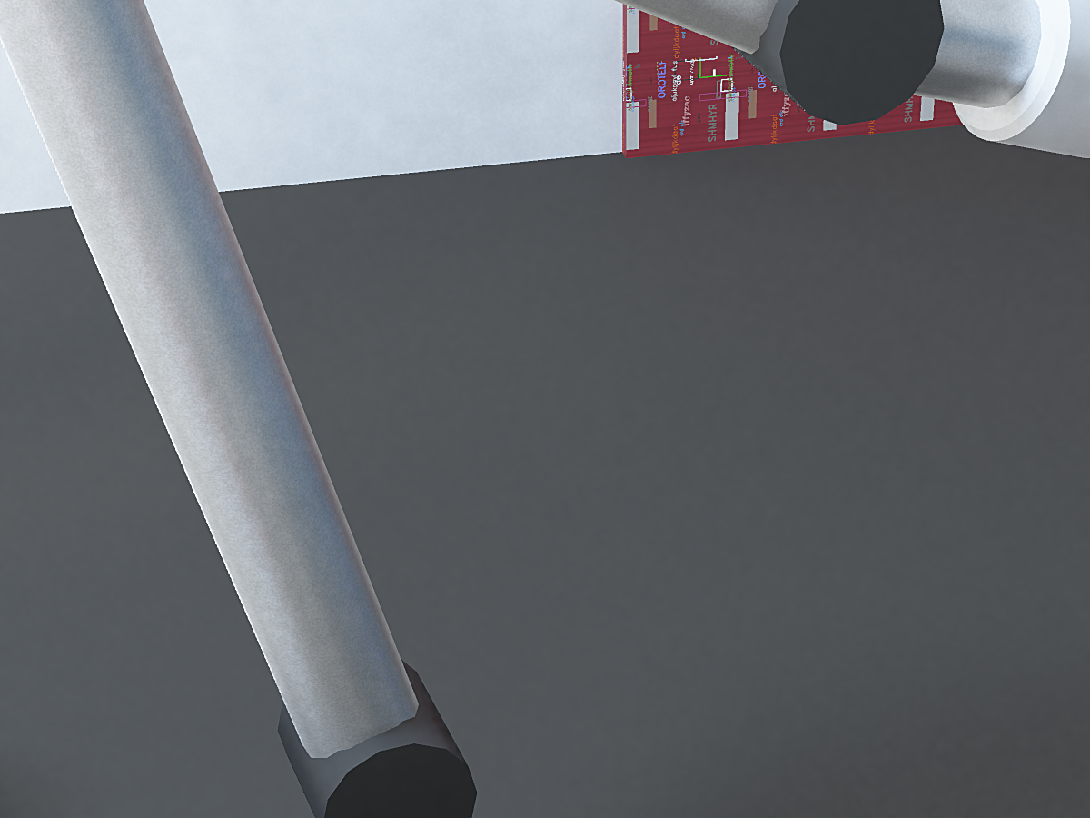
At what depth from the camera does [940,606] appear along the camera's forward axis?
118.9cm

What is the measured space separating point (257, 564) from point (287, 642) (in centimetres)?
3.3

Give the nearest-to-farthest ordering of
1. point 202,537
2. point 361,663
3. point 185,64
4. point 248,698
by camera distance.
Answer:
point 361,663, point 248,698, point 202,537, point 185,64

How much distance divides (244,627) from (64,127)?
47.4 cm

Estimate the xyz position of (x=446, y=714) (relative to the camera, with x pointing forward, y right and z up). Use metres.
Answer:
(1.120, -0.042, -0.131)

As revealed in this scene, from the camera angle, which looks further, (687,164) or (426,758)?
(687,164)

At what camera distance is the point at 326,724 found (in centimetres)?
86.8

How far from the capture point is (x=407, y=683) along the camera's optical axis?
0.885 metres

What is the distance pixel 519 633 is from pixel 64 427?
303 mm

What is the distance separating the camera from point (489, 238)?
1.529 meters

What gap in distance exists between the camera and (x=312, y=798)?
88.2 centimetres

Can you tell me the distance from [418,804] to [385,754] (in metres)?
0.026

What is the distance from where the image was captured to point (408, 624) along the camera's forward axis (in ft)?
3.872

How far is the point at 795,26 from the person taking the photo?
0.775 metres

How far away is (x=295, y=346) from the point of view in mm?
1414

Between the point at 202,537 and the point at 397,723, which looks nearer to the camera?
the point at 397,723

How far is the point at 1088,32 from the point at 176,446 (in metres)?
0.315

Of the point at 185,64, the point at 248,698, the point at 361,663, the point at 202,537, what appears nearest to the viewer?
the point at 361,663

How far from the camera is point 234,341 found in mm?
787

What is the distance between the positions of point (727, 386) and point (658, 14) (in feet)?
1.964

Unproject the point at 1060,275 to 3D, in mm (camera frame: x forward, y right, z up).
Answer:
(1479, 292, 76)

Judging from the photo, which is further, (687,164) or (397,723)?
(687,164)

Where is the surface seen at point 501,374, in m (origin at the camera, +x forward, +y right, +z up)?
(1.385, -0.023, 0.019)
